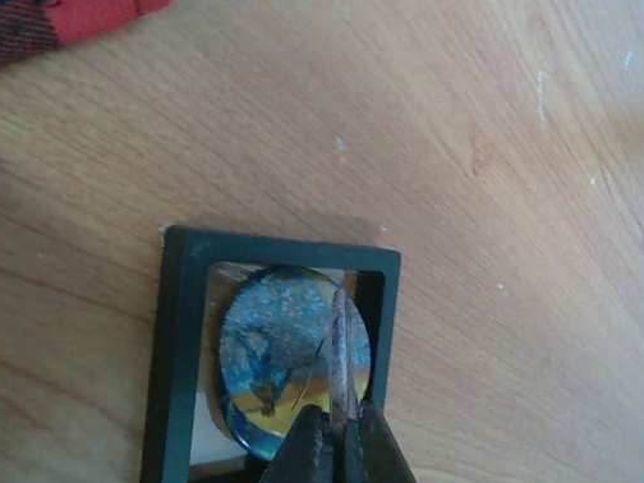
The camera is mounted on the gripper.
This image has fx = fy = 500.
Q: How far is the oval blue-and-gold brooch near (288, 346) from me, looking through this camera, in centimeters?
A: Close to 12.6 cm.
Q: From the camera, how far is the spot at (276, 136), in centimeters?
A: Its depth is about 13.2 cm.
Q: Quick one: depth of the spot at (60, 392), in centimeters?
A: The camera is 10.1 cm from the spot at (60, 392).
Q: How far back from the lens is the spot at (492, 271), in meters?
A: That's 0.200 m.
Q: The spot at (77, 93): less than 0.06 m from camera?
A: No
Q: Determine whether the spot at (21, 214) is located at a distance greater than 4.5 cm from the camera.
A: Yes
